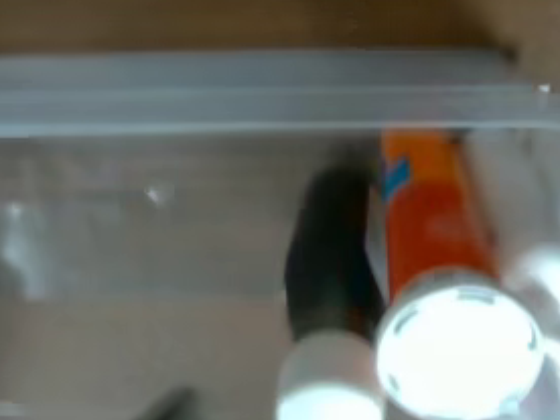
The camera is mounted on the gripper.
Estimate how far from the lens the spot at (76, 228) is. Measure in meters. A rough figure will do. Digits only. 0.31
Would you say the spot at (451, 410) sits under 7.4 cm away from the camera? no
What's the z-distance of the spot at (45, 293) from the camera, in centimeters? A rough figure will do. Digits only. 32
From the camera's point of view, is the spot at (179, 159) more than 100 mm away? yes
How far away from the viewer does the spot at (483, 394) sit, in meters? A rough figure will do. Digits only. 0.15
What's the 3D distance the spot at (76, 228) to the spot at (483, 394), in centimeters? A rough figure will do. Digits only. 21
